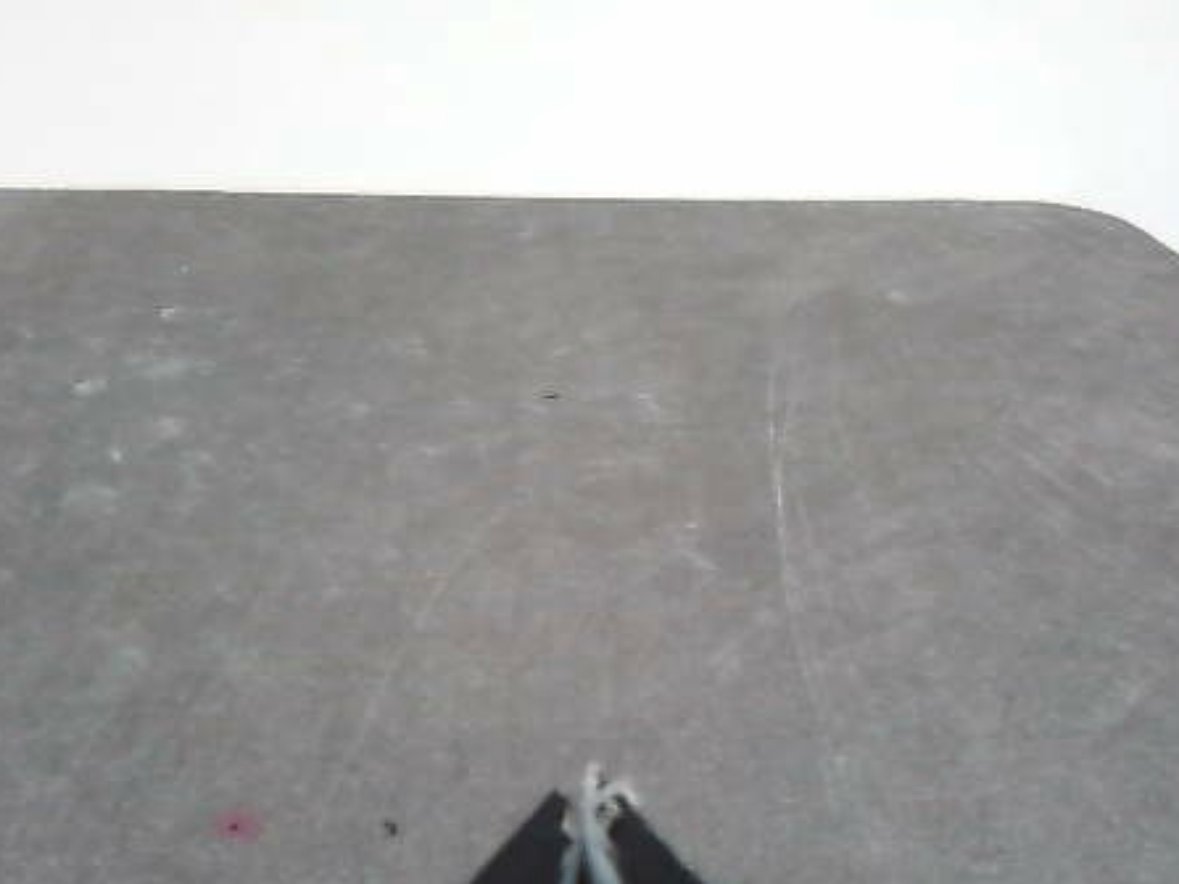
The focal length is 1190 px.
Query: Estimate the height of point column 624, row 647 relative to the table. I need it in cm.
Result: 0.0
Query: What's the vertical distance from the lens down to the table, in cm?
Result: 21.3
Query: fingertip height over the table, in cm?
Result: 11.7
